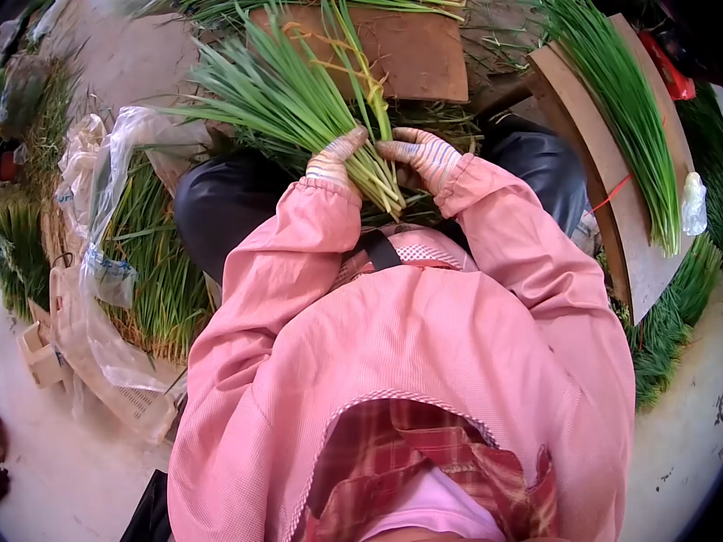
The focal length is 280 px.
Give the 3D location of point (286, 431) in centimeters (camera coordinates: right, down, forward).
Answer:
(-4.5, 9.9, 14.5)

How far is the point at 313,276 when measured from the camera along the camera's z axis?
30.5 centimetres

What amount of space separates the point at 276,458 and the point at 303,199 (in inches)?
9.86

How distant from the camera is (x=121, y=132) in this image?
13.29 inches

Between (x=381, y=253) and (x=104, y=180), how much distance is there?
0.67 meters

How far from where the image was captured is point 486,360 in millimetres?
178

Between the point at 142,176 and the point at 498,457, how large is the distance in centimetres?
70.2

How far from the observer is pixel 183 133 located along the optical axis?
0.45m

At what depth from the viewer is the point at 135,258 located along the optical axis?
46.4 cm

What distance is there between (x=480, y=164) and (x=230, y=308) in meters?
0.31

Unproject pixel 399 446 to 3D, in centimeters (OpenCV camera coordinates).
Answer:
(2.4, 10.3, 14.0)

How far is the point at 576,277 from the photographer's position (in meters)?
0.21

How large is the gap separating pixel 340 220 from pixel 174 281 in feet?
1.40

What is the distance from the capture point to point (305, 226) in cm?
29.7

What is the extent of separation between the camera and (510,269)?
27.8 cm

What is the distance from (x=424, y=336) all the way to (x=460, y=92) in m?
0.35

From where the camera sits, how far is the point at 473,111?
612 millimetres

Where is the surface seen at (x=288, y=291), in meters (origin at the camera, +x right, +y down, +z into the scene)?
(-0.077, 0.022, 0.290)
